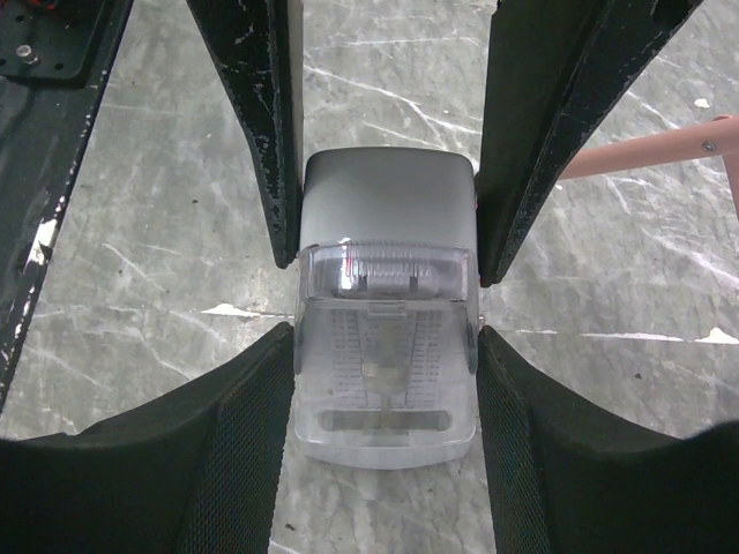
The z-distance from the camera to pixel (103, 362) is 300 millimeters.
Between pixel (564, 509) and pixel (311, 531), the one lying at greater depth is pixel (311, 531).
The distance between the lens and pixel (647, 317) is 296 millimeters.
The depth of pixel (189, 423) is 81 millimeters.
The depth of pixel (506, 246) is 123 millimeters.
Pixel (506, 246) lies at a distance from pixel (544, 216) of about 217 millimeters.
